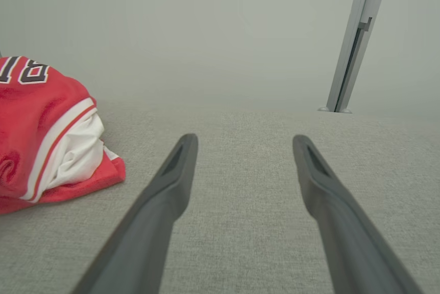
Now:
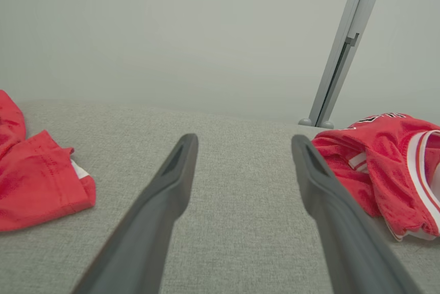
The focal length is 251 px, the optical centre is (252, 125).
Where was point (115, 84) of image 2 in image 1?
[140, 85]
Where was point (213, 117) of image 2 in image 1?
[229, 106]
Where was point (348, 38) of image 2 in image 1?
[361, 23]
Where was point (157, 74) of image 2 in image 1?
[177, 74]
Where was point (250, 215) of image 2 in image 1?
[261, 186]
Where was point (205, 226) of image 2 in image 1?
[220, 195]
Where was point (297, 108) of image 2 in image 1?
[314, 97]
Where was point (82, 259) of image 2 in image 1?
[115, 222]
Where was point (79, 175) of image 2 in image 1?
[111, 157]
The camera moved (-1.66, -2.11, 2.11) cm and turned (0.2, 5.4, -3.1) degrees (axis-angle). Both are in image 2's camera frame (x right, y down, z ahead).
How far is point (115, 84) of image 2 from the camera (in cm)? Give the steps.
In image 1: (140, 85)
Lens distortion: small
Corrected for the turn = (140, 85) rotated by (-0.2, -5.4, 3.1) degrees = (113, 77)
Disparity in y = 77 - 84 = -7 px, too small to triangulate
Depth by eye ≈ 69.2 cm
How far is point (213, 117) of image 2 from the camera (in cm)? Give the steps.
In image 1: (229, 106)
Lens distortion: small
Corrected for the turn = (229, 106) rotated by (-0.2, -5.4, 3.1) degrees = (206, 105)
Disparity in y = 105 - 117 = -12 px
Pixels from centre = 105 - 125 = -20 px
Depth = (focal length × move down - pixels from centre × move ahead) / disparity = (251 × (-2.11) - (-20) × 2.11) / (-12) = (-529.61 - (-42.2)) / (-12) = -487.41 / (-12) = 40.6 cm
